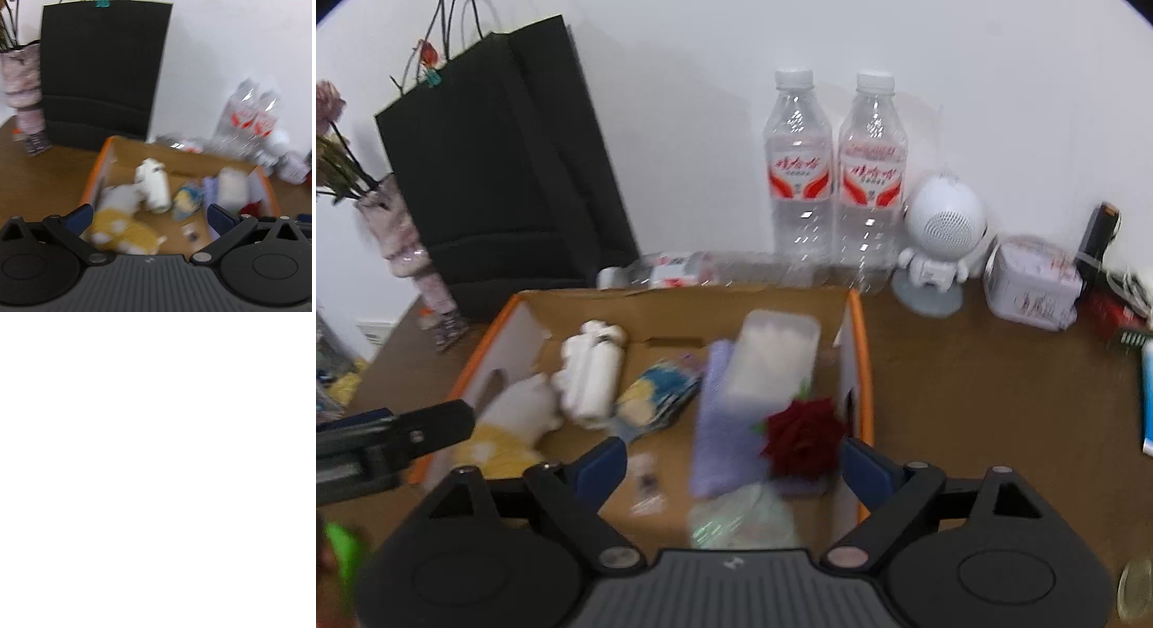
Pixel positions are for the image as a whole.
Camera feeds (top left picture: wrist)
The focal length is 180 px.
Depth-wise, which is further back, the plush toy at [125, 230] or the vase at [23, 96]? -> The vase, it's more distant.
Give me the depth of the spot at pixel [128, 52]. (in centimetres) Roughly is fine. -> Close to 27 cm.
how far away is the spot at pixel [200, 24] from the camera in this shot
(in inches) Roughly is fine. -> 12 in.
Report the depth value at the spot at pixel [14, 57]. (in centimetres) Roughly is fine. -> Depth: 25 cm.
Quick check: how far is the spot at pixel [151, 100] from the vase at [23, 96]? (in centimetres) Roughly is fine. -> Roughly 30 cm in a straight line.
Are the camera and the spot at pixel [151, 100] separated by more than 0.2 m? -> Yes
